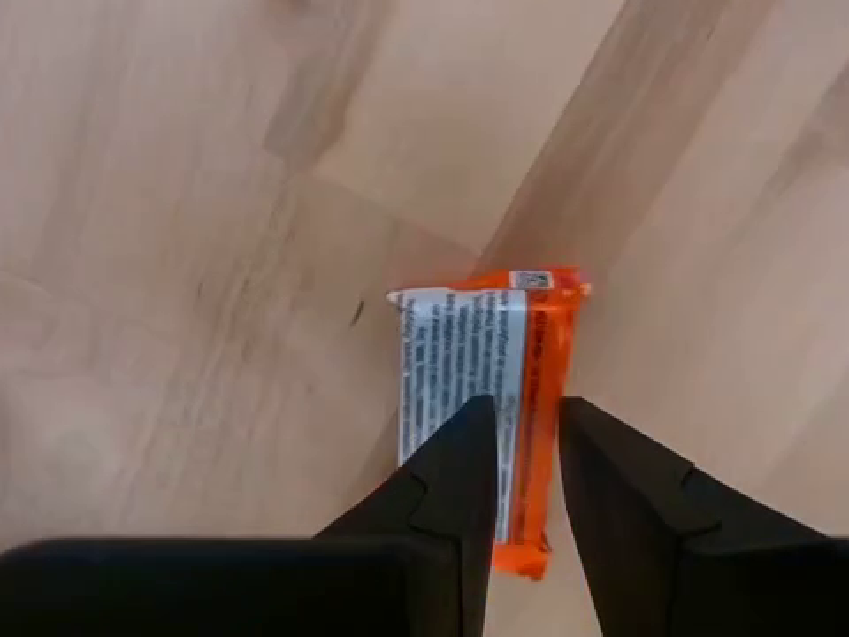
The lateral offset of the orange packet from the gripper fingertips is 0.3 inches left.
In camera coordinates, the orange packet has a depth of 4.2 inches.
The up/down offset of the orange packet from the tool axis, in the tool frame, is 0.7 inches up.
